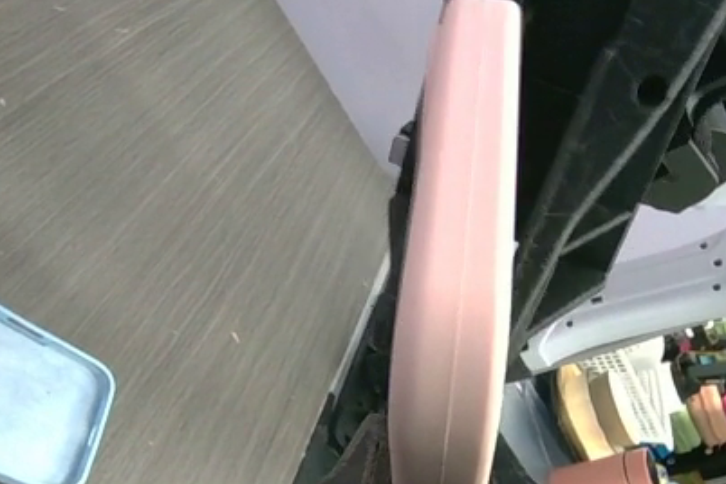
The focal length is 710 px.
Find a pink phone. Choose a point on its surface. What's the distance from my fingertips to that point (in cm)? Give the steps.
Where the fingertips would meet: pixel (431, 426), depth ≈ 14.9 cm
Pink phone: pixel (452, 318), depth ≈ 7.9 cm
Forward = object depth - fingertip depth = 7.9 - 14.9 = -7.0 cm
Right of the fingertips ≈ 0.4 cm
Down from the fingertips ≈ -2.1 cm
Straight-line distance = sqrt(forward^2 + right^2 + down^2) = sqrt((-7.0)^2 + 0.4^2 + (-2.1)^2) = 7.3 cm
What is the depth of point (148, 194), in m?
0.462
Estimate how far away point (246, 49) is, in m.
0.621
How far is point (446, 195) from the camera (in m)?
0.085
